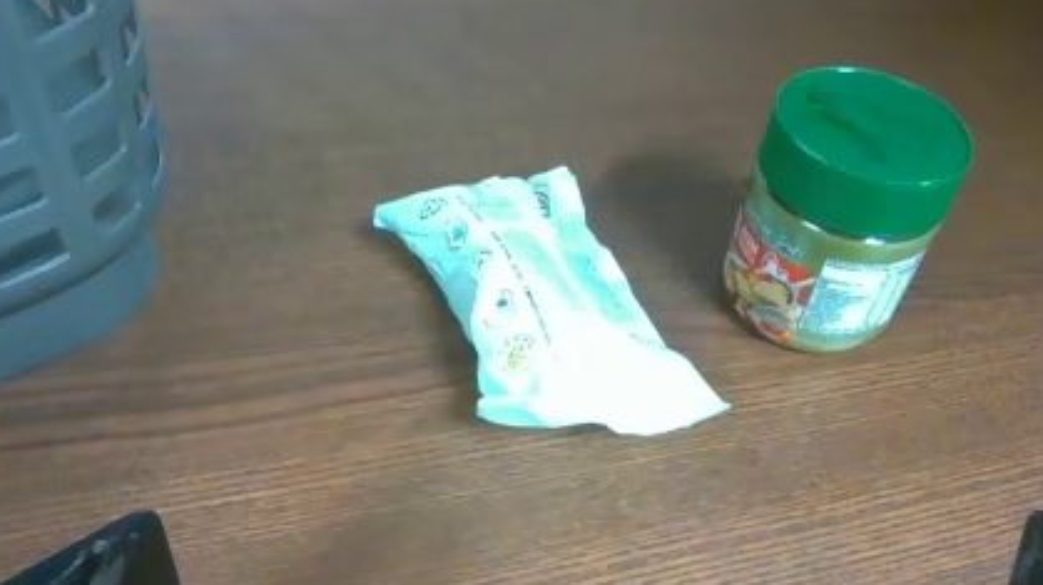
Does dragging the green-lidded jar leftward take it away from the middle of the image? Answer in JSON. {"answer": "no"}
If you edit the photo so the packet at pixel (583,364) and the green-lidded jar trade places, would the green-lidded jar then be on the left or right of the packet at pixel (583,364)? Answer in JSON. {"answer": "left"}
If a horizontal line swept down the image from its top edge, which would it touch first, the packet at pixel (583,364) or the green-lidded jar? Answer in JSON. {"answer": "the green-lidded jar"}
